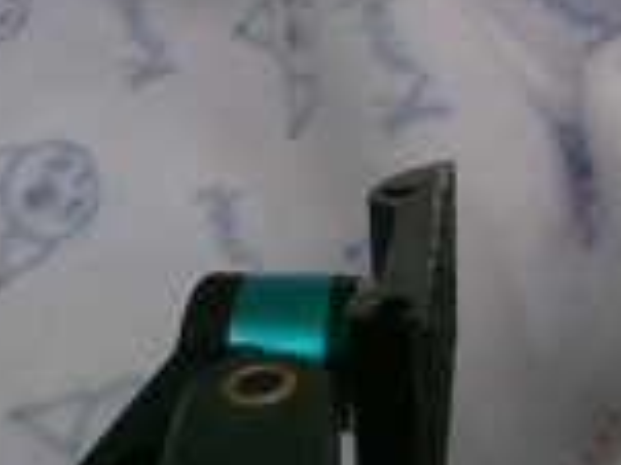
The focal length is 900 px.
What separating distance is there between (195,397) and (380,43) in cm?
11.0

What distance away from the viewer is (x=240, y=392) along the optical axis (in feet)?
0.237

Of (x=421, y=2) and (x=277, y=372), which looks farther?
(x=421, y=2)

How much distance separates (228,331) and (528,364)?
6.4 centimetres

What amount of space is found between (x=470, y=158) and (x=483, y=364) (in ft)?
0.121

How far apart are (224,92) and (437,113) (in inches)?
1.78

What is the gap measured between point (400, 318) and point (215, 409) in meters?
0.017

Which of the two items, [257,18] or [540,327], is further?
[257,18]

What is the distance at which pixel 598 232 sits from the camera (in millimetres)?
142

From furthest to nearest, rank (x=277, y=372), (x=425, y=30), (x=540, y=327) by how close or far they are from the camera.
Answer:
1. (x=425, y=30)
2. (x=540, y=327)
3. (x=277, y=372)

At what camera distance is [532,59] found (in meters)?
0.168

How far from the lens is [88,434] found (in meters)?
0.143

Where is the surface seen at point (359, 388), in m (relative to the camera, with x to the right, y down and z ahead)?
(0.004, 0.013, 0.077)

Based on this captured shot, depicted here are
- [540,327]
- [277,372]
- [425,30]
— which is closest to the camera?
[277,372]

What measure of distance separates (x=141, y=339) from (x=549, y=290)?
6.6 cm

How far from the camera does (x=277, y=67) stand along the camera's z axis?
17.9 centimetres

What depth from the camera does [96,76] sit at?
18.8cm

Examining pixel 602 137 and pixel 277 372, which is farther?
pixel 602 137

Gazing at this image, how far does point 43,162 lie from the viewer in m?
0.179

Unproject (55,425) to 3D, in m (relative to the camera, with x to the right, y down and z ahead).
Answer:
(-0.038, 0.029, 0.146)

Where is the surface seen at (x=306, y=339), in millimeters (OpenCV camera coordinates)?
(0, 9, 82)

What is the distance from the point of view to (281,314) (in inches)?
3.29

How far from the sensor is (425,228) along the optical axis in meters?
0.089
